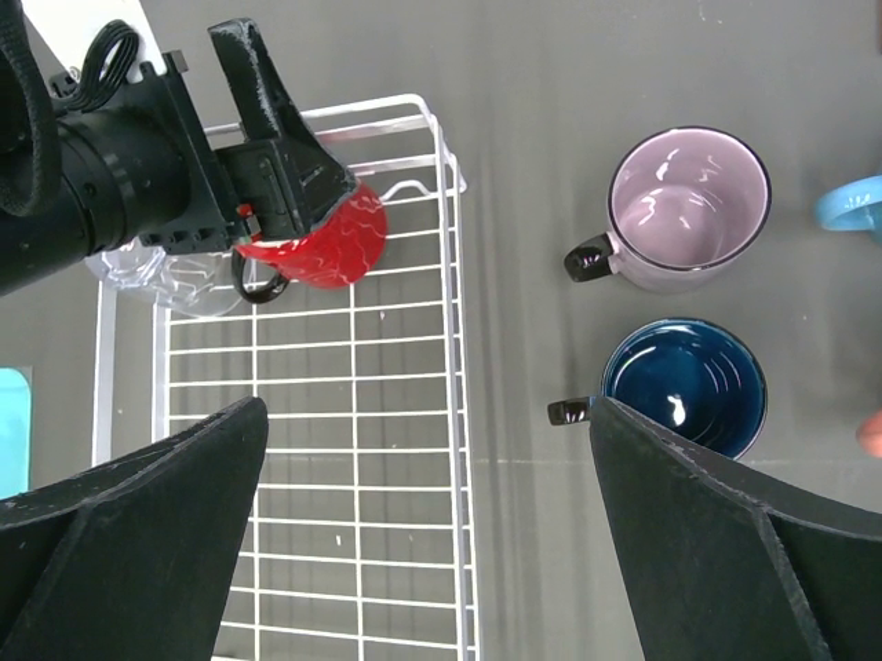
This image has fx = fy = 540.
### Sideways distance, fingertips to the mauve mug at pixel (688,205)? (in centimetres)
Right: 18.7 cm

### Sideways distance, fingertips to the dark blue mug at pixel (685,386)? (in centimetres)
Right: 17.5 cm

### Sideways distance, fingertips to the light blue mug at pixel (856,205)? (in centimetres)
Right: 23.4 cm

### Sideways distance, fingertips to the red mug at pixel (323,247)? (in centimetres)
Left: 7.0 cm

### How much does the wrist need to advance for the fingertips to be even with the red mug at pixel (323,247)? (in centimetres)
18.3 cm

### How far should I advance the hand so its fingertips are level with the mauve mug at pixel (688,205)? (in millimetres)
246 mm

